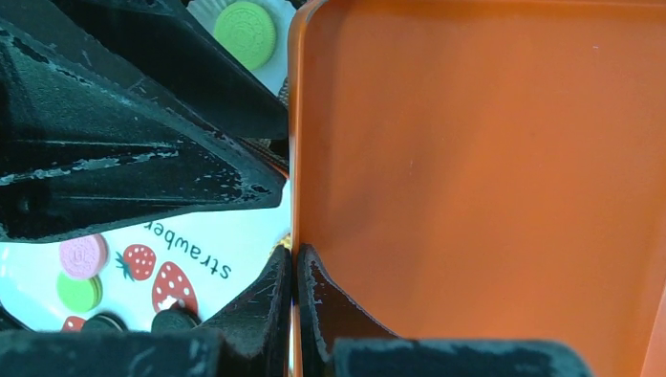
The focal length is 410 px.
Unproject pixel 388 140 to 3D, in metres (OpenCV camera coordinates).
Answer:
(0.018, -0.016, 0.140)

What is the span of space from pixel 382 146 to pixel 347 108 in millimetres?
18

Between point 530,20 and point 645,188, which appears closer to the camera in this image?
point 530,20

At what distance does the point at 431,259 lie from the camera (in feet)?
0.517

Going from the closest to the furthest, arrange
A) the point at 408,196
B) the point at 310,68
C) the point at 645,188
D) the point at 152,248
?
the point at 310,68 < the point at 408,196 < the point at 645,188 < the point at 152,248

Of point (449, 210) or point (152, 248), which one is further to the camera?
point (152, 248)

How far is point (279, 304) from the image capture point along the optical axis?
0.091 metres

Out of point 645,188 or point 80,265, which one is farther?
point 80,265

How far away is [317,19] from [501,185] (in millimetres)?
88

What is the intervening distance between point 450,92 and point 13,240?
0.460 ft

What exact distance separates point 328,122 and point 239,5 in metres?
0.181

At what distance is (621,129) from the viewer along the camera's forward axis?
0.519 feet

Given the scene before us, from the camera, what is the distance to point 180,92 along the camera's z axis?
0.144 metres

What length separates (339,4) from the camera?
120 millimetres

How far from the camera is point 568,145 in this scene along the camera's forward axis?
0.505ft

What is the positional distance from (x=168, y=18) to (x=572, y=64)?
13.4 centimetres

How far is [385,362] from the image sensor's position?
0.106ft

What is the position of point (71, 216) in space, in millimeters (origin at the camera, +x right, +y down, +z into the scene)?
(-79, 8, 119)

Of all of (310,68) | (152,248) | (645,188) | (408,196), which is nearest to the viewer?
(310,68)

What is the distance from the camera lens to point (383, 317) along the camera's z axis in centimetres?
16.0

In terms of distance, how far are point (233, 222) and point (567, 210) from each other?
22.1 cm

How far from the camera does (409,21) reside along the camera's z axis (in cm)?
12.7

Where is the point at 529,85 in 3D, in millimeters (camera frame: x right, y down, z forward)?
(66, -34, 143)
